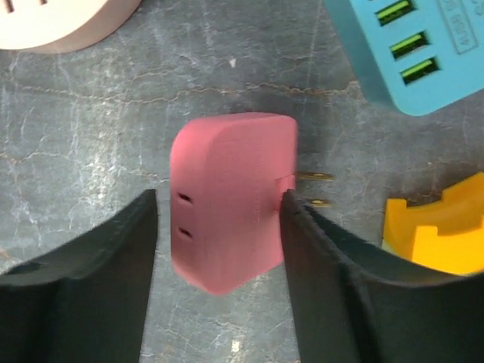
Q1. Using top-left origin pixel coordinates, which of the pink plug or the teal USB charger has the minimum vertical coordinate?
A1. The teal USB charger

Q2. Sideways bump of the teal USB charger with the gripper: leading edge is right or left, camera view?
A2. Right

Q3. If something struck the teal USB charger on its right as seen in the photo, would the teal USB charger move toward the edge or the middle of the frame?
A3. The middle

